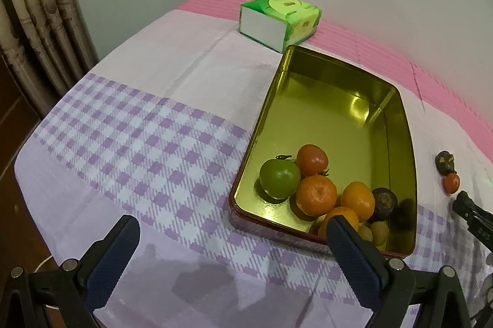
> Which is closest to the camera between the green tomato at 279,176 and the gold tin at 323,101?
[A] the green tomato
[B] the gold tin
[A] the green tomato
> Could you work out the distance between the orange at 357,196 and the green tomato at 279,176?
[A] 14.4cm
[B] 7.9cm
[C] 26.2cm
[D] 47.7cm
[B] 7.9cm
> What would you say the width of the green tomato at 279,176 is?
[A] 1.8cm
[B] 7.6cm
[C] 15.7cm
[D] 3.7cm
[D] 3.7cm
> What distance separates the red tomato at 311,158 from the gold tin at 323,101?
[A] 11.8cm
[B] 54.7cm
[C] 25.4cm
[A] 11.8cm
